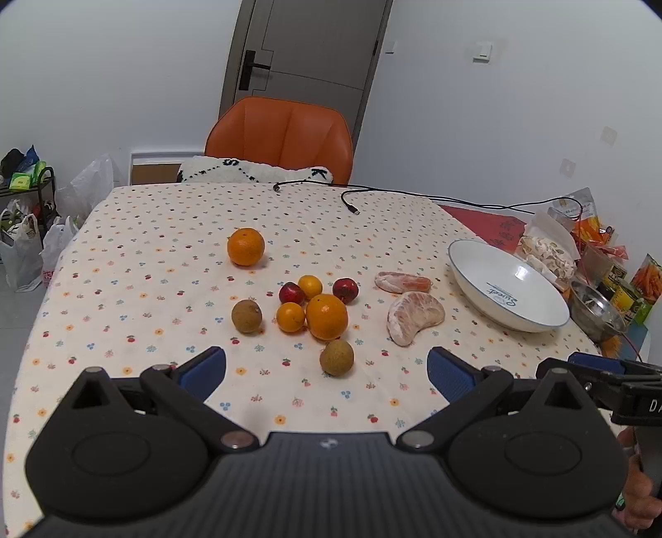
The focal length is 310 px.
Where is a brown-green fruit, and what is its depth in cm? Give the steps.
Pixel: (336, 359)
Endpoints: (336, 339), (336, 375)
Apparent span = 375 - 339 = 36 px
Actual span ≈ 2.9 cm
Depth = focal length · actual span / apparent span = 310 · 2.9 / 36 = 25.0 cm
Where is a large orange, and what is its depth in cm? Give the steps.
Pixel: (244, 243)
Endpoints: (226, 247), (264, 247)
Apparent span = 264 - 226 = 38 px
Actual span ≈ 4.1 cm
Depth = focal length · actual span / apparent span = 310 · 4.1 / 38 = 33.4 cm
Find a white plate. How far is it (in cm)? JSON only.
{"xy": [504, 288], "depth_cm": 42.3}
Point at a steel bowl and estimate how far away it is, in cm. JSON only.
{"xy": [589, 314], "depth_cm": 35.0}
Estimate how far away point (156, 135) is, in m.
1.372
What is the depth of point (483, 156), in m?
1.069
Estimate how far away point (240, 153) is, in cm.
93.3
